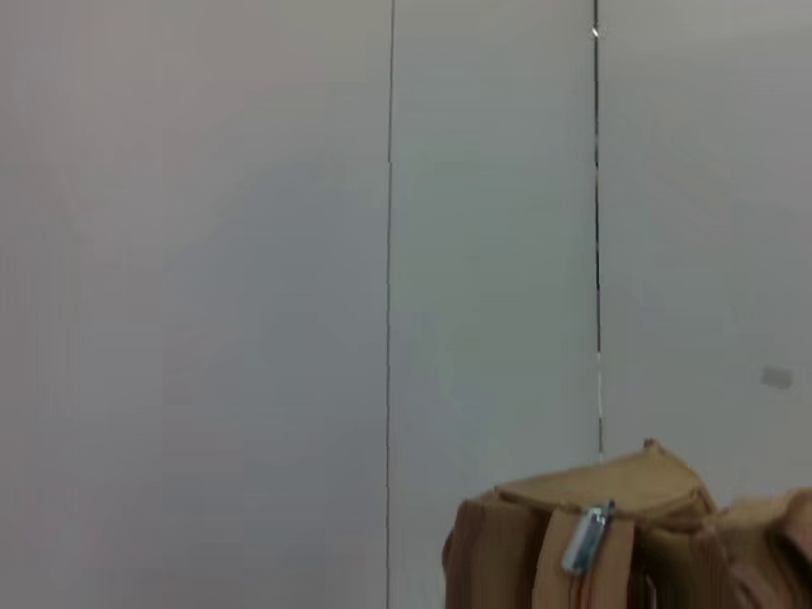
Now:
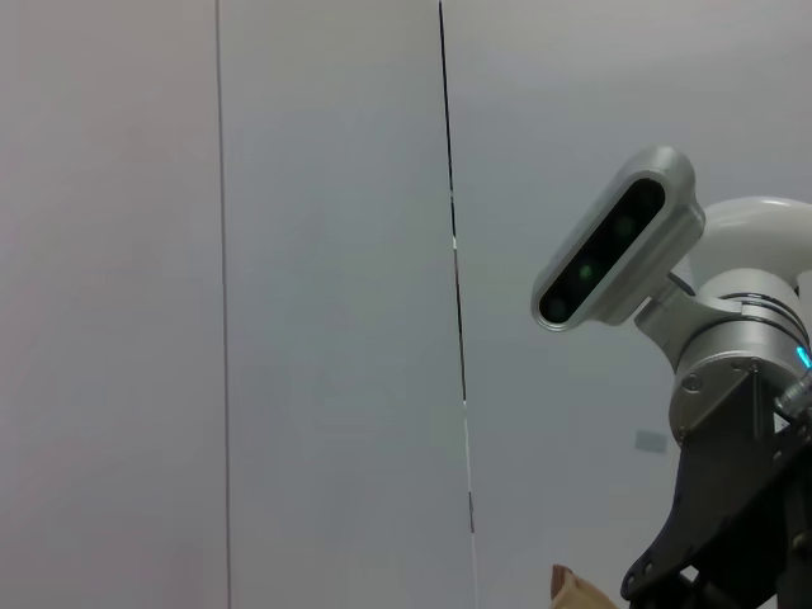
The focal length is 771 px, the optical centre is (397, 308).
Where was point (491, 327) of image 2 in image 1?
[627, 269]
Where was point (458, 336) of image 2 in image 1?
[595, 277]
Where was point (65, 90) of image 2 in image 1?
[275, 64]
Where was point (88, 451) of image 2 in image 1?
[289, 337]
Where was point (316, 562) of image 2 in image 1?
[457, 451]
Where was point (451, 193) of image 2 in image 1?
[594, 143]
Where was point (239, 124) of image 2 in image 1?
[404, 86]
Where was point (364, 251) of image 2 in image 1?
[508, 195]
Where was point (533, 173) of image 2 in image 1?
[675, 123]
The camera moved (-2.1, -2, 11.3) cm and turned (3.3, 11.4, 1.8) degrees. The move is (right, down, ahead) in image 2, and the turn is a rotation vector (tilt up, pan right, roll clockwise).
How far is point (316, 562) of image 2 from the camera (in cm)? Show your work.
Match in image 1: (457, 451)
Lens distortion: small
With the camera's turn undone = (457, 451) rotated by (-3.3, -11.4, -1.8) degrees = (308, 499)
Shift in y = 499 − 562 = -63 px
Pixels from centre = 499 − 308 = 191 px
Depth = (focal length × move down − pixels from centre × move ahead) ÷ shift = (771 × (-2) − 191 × 11.3) ÷ (-63) = (-1542 − 2158.3) ÷ (-63) = -3700.3 ÷ (-63) = 58.7 cm
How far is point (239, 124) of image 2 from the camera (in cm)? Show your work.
Match in image 1: (404, 86)
Lens distortion: small
With the camera's turn undone = (404, 86) rotated by (-3.3, -11.4, -1.8) degrees = (243, 132)
Shift in y = 132 − 124 = 8 px, too small to triangulate
Estimated depth ≈ 57.3 cm
